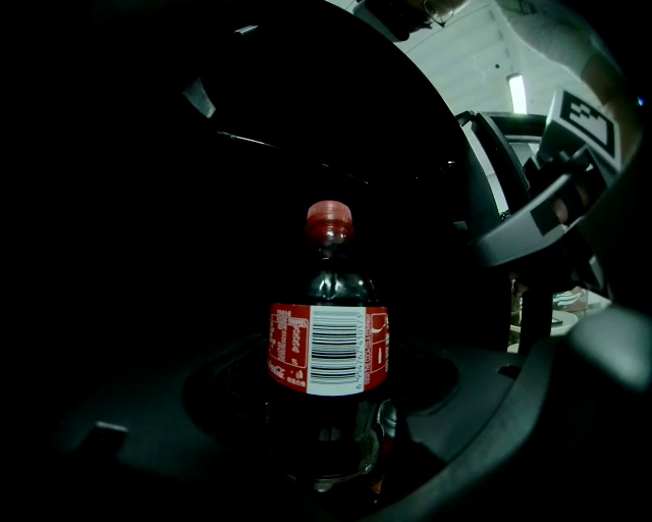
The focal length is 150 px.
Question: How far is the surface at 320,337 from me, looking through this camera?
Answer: ~6.6 cm

